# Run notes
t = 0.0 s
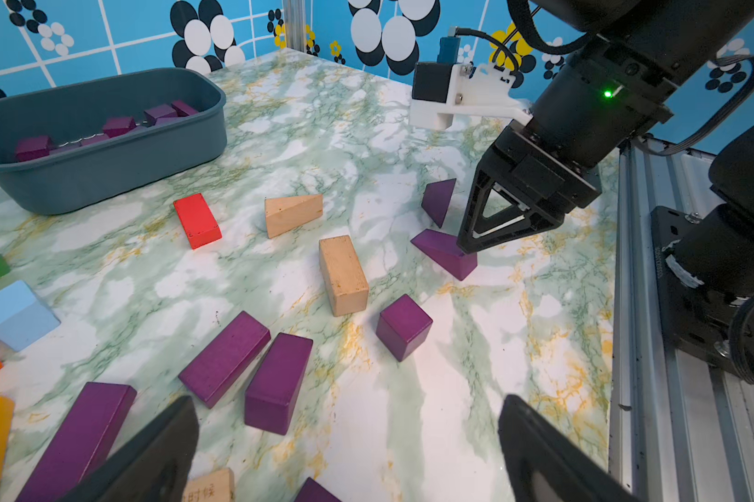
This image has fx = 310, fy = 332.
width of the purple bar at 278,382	0.032 m
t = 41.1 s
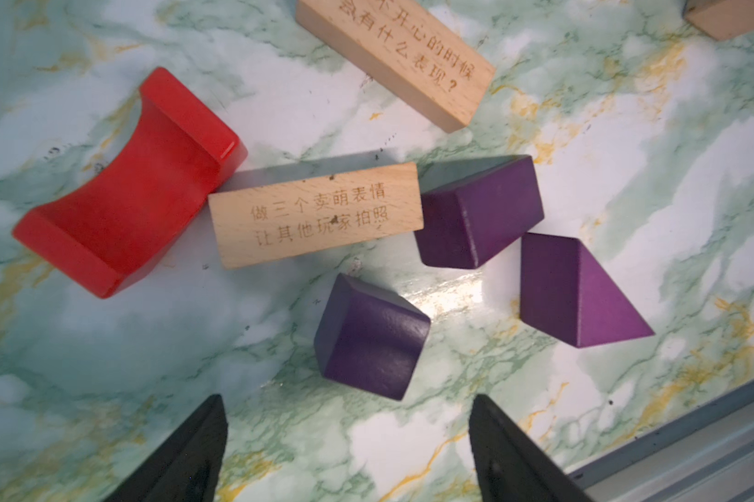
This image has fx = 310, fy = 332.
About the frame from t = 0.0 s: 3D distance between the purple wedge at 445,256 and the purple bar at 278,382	0.183 m
